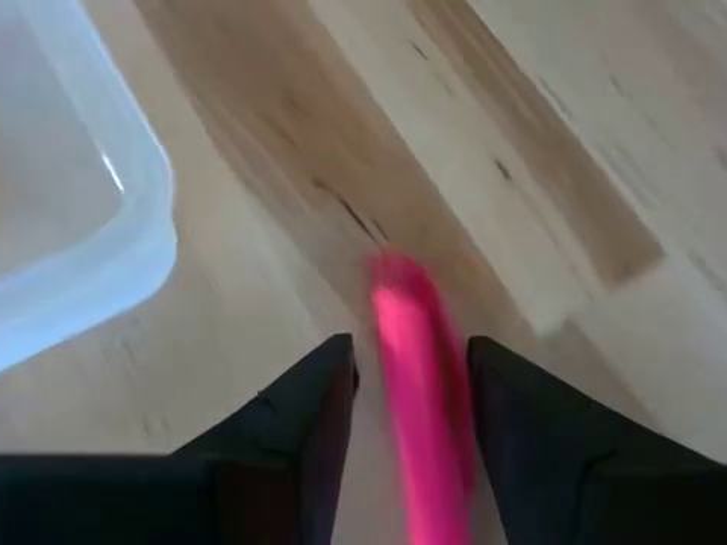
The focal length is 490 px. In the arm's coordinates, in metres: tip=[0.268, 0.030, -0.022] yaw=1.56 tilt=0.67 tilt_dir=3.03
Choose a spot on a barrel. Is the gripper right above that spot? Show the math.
Barrel: pixel (403, 341)
Spot straight below the gripper: (415, 362)
Offset right in the image ≈ -0.005 m
Offset up in the image ≈ 0.002 m
Image right, in the arm's axes = (cos(yaw), sin(yaw)) = (cos(1.56), sin(1.56)) = (0.011, 1.000)
Image up, in the arm's axes = (-sin(yaw), cos(yaw)) = (-1.000, 0.011)
Move = offset right * image right + offset up * image up = -0.005 * (0.011, 1.000) + 0.002 * (-1.000, 0.011) = (-0.002, -0.005) m
New position = tip + move = (0.268, 0.030) + (-0.002, -0.005) = (0.266, 0.025) m
Length of the move = sqrt((-0.002)^2 + (-0.005)^2) = 0.005 m
Lined up (within 0.02 m)? 0.005 < 0.02, so yes
